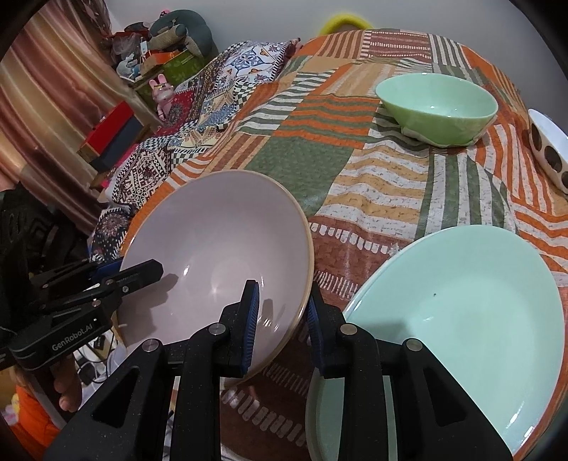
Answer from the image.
How far away does the spot at (452, 293) sit from the point where this was shot? Report lengths in centimeters. Digits only. -> 9.7
Estimate the distance that separates the spot at (343, 60) and the spot at (359, 70). Report lengths in centimeters. Digits only. -> 17.0
I'd like to know which is nearer the camera: the spot at (371, 239) or the spot at (343, 60). -> spot at (371, 239)
Distance from the spot at (403, 268) to the spot at (287, 372)? Report lengths in centimeters. Digits only. -> 9.4
